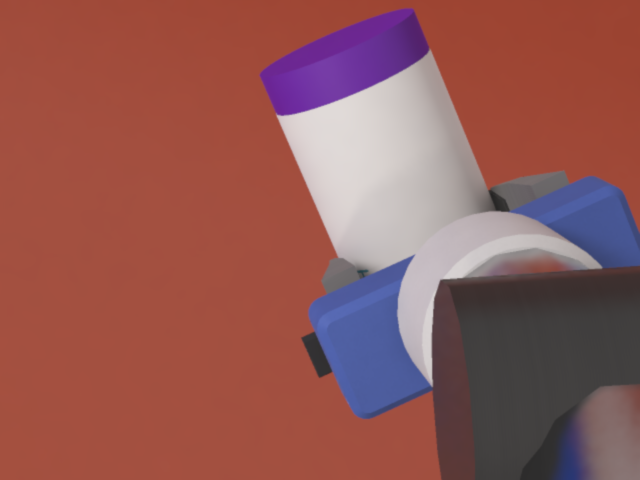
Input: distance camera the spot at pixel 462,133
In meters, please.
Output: 0.62
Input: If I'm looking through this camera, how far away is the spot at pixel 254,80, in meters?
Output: 2.06
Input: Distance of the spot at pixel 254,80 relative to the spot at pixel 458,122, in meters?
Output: 1.46
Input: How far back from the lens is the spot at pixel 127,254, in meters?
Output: 1.92
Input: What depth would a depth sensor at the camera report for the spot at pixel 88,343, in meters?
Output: 1.86
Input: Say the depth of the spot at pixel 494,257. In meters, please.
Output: 0.47
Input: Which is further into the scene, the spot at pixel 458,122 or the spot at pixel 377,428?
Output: spot at pixel 377,428
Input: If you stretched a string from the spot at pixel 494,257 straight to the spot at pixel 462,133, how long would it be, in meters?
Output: 0.15
